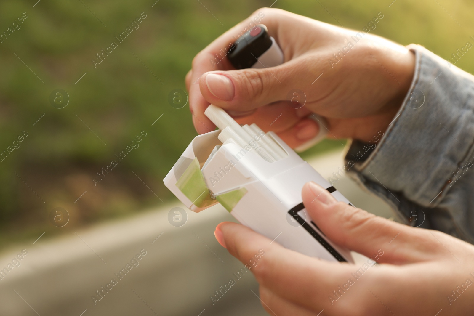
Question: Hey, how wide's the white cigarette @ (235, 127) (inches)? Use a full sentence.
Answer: To fit around the white cigarette @ (235, 127), the fingers should spread 0.3 in.

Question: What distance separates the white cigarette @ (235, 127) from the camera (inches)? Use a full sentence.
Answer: The camera is separated from the white cigarette @ (235, 127) by 7.5 in.

